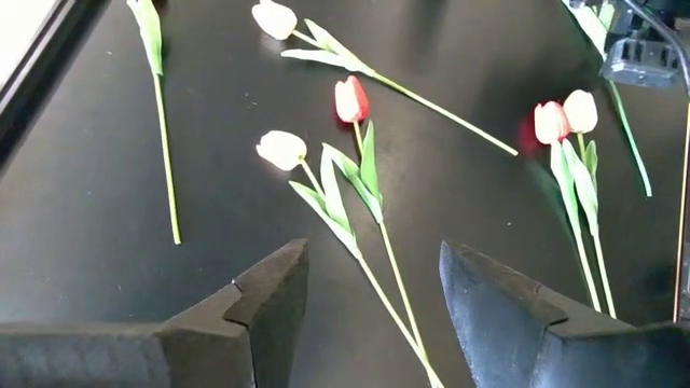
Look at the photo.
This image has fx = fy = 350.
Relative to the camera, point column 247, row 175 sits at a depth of 36.5 centimetres.
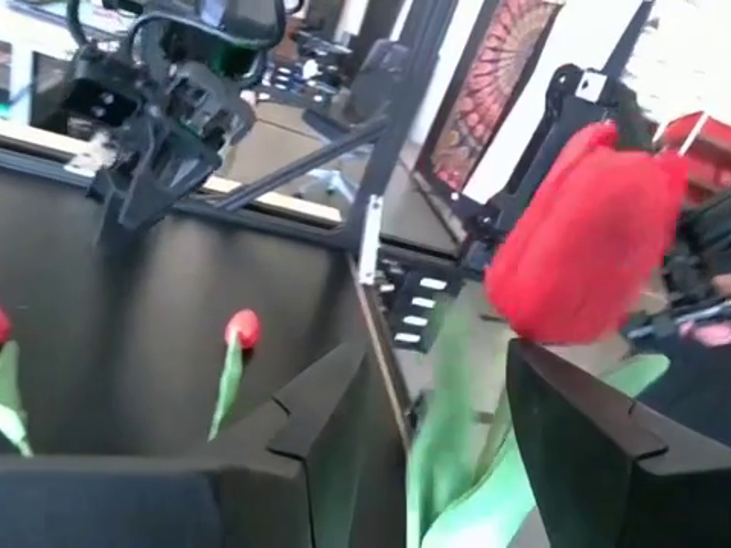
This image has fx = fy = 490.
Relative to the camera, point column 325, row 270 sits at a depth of 77.9 centimetres.
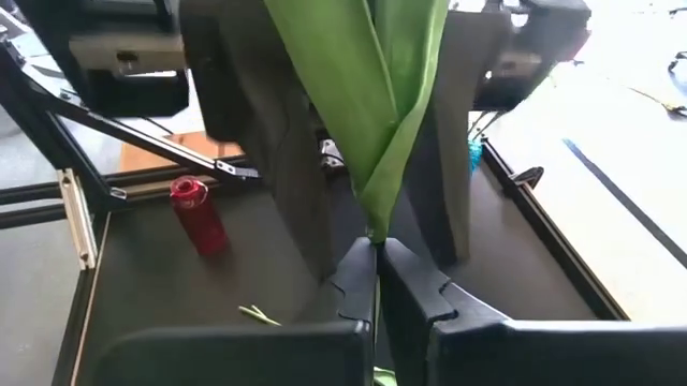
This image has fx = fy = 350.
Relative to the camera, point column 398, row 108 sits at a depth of 9.0 centimetres.
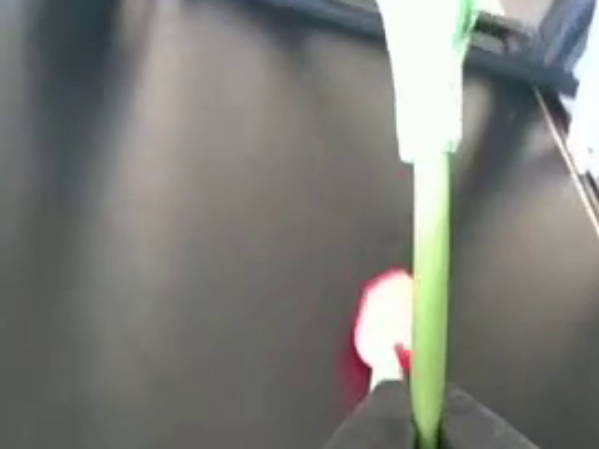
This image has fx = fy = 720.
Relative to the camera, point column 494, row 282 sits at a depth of 38.9 centimetres.
